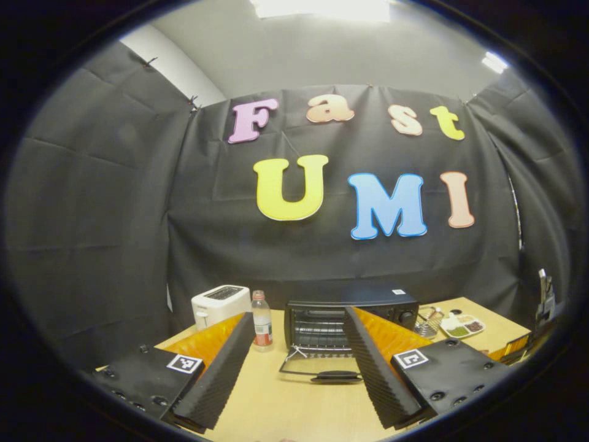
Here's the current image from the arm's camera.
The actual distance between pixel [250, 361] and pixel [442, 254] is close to 91 cm.
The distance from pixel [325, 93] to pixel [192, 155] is 89 cm.
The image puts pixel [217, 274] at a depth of 87 cm.
